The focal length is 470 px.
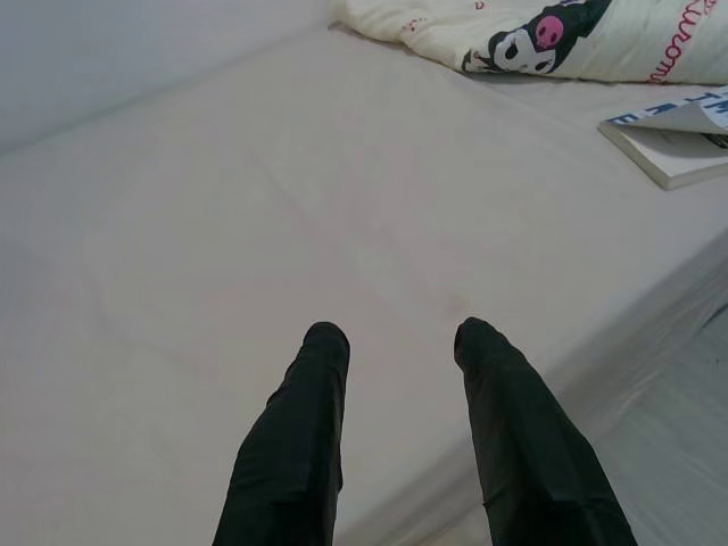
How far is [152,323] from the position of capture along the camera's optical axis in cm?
51.2

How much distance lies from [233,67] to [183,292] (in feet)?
1.812

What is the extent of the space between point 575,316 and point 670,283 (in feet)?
0.402

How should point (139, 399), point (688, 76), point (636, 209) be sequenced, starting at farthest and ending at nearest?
point (688, 76) → point (636, 209) → point (139, 399)

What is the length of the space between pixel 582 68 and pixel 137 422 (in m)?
0.748

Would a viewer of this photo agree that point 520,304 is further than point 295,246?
No

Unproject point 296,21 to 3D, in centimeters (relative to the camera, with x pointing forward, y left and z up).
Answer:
(93.2, 14.2, 50.4)

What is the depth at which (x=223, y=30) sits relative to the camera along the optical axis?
872mm

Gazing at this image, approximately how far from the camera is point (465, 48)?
742 mm

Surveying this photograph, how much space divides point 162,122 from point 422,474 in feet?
2.372

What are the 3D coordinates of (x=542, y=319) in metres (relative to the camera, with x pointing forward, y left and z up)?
(0.456, -0.171, -0.046)

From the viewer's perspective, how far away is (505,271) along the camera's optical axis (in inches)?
19.63

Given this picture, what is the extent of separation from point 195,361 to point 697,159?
625 mm

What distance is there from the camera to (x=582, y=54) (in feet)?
2.232

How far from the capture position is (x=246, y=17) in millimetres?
880

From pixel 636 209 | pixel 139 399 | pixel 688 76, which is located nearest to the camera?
pixel 139 399

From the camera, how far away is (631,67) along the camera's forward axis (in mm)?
679

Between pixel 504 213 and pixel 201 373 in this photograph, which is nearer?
pixel 201 373

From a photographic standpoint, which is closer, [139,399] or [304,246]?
[139,399]

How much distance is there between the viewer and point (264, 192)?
2.085 ft

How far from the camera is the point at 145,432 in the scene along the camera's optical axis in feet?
1.412

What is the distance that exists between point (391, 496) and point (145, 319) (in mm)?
329

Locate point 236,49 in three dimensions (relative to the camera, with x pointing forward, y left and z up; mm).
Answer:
(902, 254, 433)
